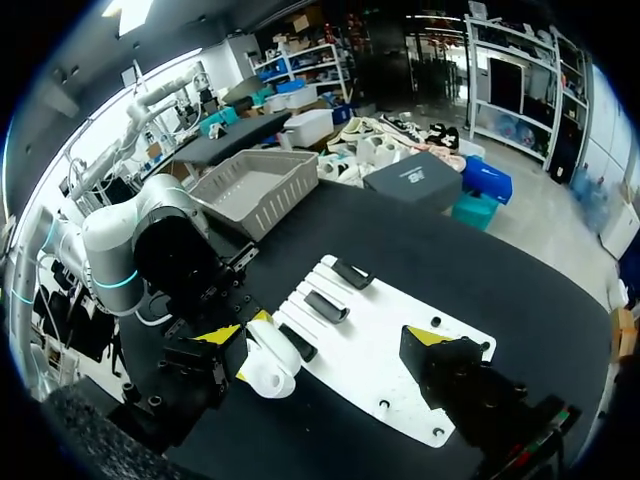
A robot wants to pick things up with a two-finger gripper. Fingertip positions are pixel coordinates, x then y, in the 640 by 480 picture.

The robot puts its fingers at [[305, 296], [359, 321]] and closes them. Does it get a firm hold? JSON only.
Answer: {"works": true}

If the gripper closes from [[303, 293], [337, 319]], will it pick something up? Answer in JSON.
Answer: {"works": false, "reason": "finger_hits_object"}

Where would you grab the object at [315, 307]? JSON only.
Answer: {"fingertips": [[319, 324], [337, 300]]}

